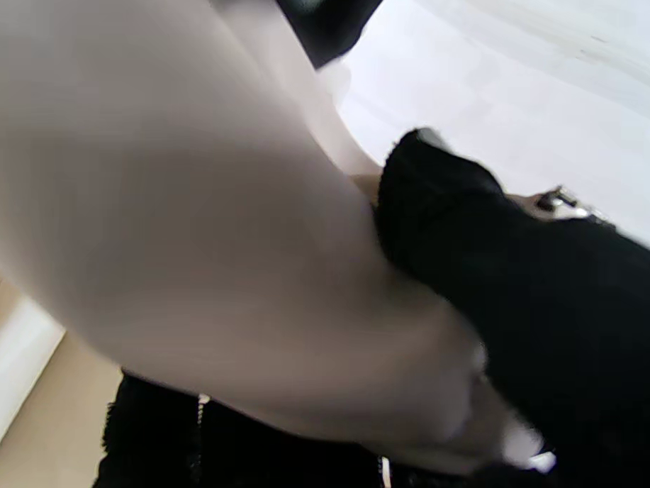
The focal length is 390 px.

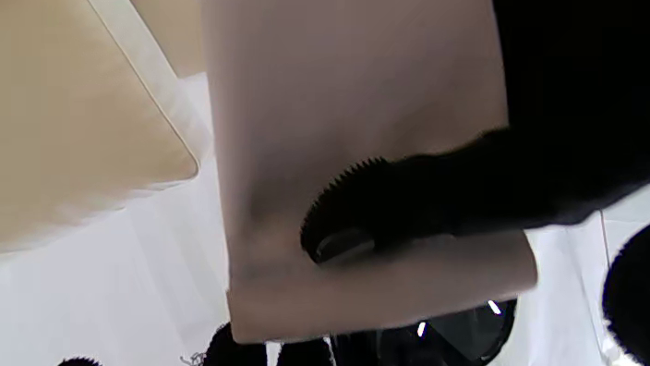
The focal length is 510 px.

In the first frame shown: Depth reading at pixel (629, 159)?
492 mm

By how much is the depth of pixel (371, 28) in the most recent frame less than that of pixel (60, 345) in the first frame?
239 mm

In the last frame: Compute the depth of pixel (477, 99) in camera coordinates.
148 mm

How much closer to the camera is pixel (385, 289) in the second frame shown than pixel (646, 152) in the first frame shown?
365 mm

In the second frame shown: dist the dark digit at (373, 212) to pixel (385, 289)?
22 mm

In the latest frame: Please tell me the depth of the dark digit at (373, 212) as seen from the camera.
120 mm

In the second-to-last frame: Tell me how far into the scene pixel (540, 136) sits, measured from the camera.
501 mm

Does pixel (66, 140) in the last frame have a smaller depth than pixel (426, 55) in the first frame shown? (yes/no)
yes

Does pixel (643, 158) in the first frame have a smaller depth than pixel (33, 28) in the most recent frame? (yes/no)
no

